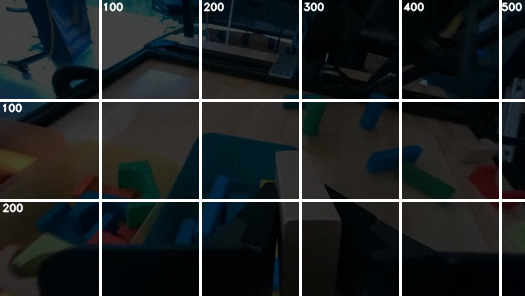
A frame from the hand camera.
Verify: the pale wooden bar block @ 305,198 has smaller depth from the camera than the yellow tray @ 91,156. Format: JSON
{"estimate": true}

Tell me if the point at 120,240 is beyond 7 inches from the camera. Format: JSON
{"estimate": true}

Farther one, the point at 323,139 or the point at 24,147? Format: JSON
{"estimate": "point at 323,139"}

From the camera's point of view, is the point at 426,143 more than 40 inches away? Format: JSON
{"estimate": false}

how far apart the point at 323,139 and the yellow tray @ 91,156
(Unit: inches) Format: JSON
{"estimate_in": 13.1}

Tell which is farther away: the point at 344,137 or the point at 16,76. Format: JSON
{"estimate": "point at 16,76"}

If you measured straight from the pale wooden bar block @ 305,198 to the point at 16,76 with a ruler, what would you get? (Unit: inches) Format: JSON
{"estimate_in": 114.5}

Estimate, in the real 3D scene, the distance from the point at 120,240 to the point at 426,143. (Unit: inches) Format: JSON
{"estimate_in": 19.4}

